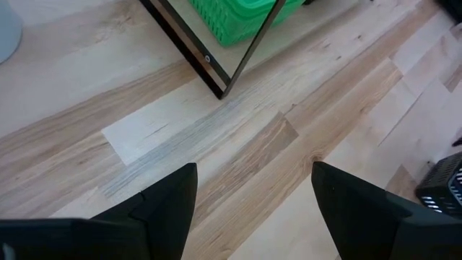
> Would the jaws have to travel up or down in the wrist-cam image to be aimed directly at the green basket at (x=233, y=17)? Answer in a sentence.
Camera frame says up.
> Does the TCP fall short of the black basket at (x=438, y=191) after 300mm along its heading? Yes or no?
no
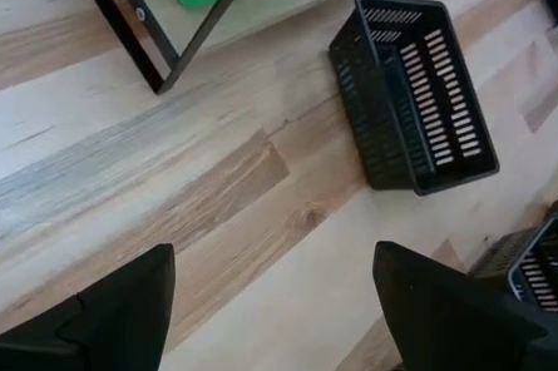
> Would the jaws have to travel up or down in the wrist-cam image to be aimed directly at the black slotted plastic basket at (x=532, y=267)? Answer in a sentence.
Camera frame says down.
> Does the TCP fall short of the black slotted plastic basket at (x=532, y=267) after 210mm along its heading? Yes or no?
yes
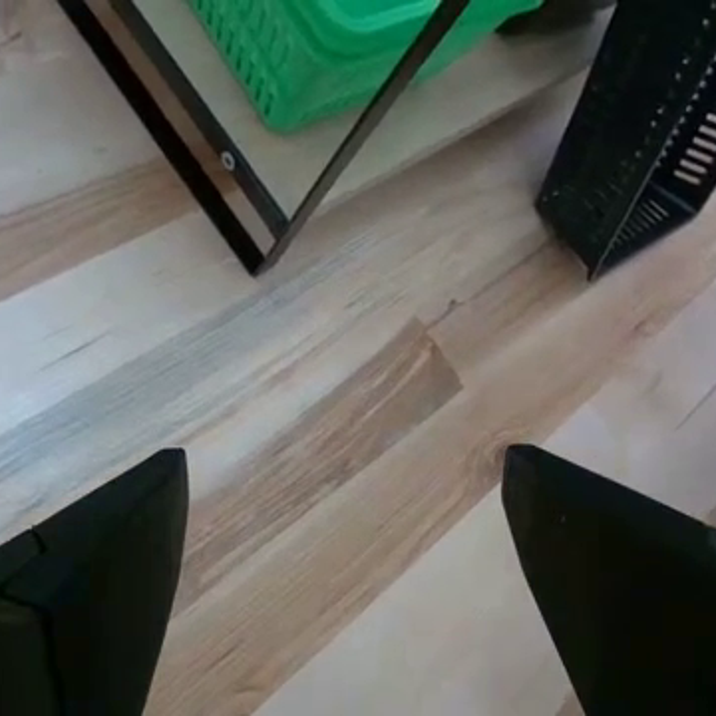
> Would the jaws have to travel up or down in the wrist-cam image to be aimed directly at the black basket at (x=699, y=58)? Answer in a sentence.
Camera frame says up.
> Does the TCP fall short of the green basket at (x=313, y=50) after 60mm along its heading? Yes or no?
yes
